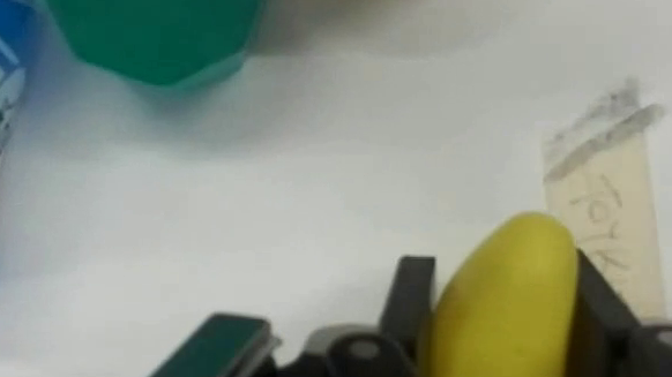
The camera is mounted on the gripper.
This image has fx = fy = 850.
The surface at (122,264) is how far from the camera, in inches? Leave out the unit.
7.4

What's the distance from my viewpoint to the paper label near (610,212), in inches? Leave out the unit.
7.7

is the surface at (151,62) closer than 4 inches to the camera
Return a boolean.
false

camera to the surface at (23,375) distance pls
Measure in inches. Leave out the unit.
7.5

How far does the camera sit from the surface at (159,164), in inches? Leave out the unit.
7.4

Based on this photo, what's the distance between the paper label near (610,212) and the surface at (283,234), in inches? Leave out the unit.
3.0

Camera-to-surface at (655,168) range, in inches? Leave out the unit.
7.7

